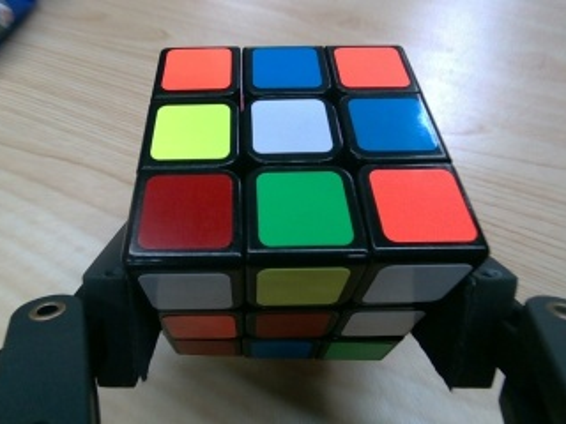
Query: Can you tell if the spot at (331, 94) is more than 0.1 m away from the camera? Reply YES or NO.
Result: NO
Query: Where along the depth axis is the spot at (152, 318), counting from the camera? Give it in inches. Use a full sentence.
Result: Relative to the camera, the spot at (152, 318) sits at a depth of 3.1 in.
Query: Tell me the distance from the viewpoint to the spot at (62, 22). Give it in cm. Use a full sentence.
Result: Seen from the camera, the spot at (62, 22) lies at a depth of 20.6 cm.
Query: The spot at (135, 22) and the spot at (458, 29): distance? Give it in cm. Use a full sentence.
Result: The estimated distance from the spot at (458, 29) to the spot at (135, 22) is 18.8 cm.
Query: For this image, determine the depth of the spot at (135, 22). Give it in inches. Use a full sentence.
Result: The depth of the spot at (135, 22) is 8.3 in.
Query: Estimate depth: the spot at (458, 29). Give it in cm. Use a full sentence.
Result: Seen from the camera, the spot at (458, 29) lies at a depth of 23.4 cm.
